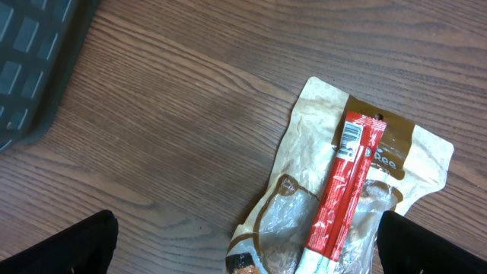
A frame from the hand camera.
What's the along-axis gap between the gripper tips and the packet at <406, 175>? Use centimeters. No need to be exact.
Still 12 centimeters.
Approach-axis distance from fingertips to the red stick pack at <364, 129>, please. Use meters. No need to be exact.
Roughly 0.13 meters ahead of the tips.
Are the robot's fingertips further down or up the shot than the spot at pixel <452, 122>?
In the shot, the robot's fingertips appear further down.
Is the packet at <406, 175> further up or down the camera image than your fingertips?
In the camera image, the packet at <406, 175> appears further up.
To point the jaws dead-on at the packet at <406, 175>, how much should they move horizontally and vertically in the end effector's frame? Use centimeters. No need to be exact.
To line the gripper up with the packet at <406, 175> in its own frame, it should move 15 centimeters right and 6 centimeters down.
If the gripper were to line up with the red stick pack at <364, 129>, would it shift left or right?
Right, as far as I can tell.
